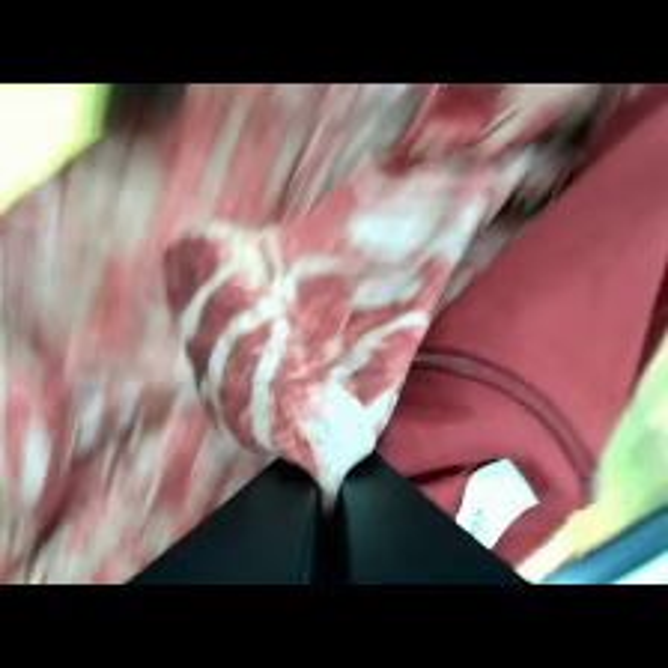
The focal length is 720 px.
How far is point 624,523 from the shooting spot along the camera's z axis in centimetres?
46.2
